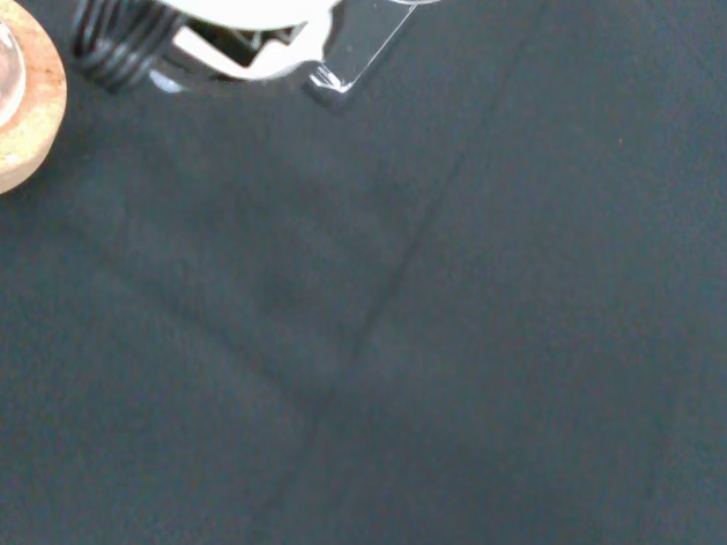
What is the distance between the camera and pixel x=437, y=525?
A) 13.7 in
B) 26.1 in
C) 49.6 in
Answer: A
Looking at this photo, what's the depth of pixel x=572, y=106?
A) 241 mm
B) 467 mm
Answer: B
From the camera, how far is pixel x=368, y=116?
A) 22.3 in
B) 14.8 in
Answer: B
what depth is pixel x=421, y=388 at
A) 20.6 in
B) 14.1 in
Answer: B
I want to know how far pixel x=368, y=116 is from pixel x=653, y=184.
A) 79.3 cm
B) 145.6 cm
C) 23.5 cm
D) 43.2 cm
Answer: C
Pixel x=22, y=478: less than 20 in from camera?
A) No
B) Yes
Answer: B
